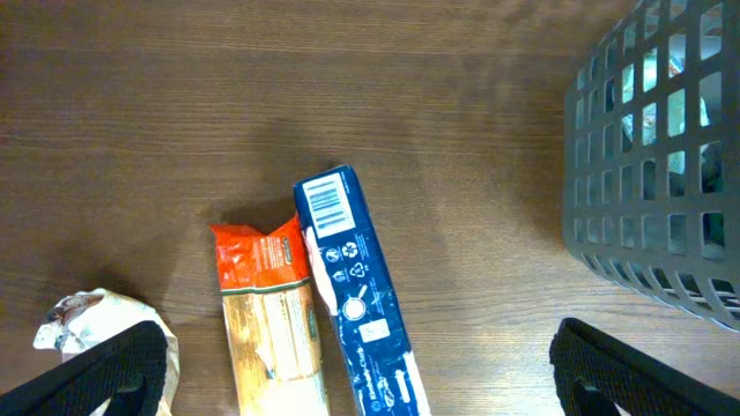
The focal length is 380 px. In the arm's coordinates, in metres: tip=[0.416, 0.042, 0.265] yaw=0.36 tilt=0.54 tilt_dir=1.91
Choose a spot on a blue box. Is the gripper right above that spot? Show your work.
Blue box: pixel (352, 302)
Spot straight below the gripper: (365, 272)
Gap right in the image ≈ -0.010 m
Gap up in the image ≈ -0.024 m
Image right, in the arm's axes = (cos(yaw), sin(yaw)) = (cos(0.36), sin(0.36)) = (0.936, 0.352)
Image up, in the arm's axes = (-sin(yaw), cos(yaw)) = (-0.352, 0.936)
Move = gap right × image right + gap up × image up = -0.010 × (0.936, 0.352) + (-0.024) × (-0.352, 0.936) = (-0.001, -0.026) m
New position = tip + move = (0.416, 0.042) + (-0.001, -0.026) = (0.415, 0.016) m
Length of the move = √((-0.001)² + (-0.026)²) = 0.026 m
Lined up (within 0.02 m)? 0.026 ≥ 0.02, so no
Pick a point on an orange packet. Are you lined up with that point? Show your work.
Orange packet: pixel (272, 312)
Spot straight below the gripper: (365, 272)
Gap right in the image ≈ -0.080 m
Gap up in the image ≈ -0.039 m
Image right, in the arm's axes = (cos(yaw), sin(yaw)) = (cos(0.36), sin(0.36)) = (0.936, 0.352)
Image up, in the arm's axes = (-sin(yaw), cos(yaw)) = (-0.352, 0.936)
Move = gap right × image right + gap up × image up = -0.080 × (0.936, 0.352) + (-0.039) × (-0.352, 0.936) = (-0.061, -0.065) m
New position = tip + move = (0.416, 0.042) + (-0.061, -0.065) = (0.355, -0.023) m
Length of the move = √((-0.061)² + (-0.065)²) = 0.089 m
Lined up (within 0.02 m)? 0.089 ≥ 0.02, so no
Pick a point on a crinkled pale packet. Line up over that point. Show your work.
Crinkled pale packet: pixel (94, 329)
Spot straight below the gripper: (365, 272)
Gap right in the image ≈ -0.225 m
Gap up in the image ≈ -0.054 m
Image right, in the arm's axes = (cos(yaw), sin(yaw)) = (cos(0.36), sin(0.36)) = (0.936, 0.352)
Image up, in the arm's axes = (-sin(yaw), cos(yaw)) = (-0.352, 0.936)
Move = gap right × image right + gap up × image up = -0.225 × (0.936, 0.352) + (-0.054) × (-0.352, 0.936) = (-0.192, -0.130) m
New position = tip + move = (0.416, 0.042) + (-0.192, -0.130) = (0.224, -0.088) m
Length of the move = √((-0.192)² + (-0.130)²) = 0.232 m
Lined up before moving (within 0.02 m)? 0.232 ≥ 0.02, so no
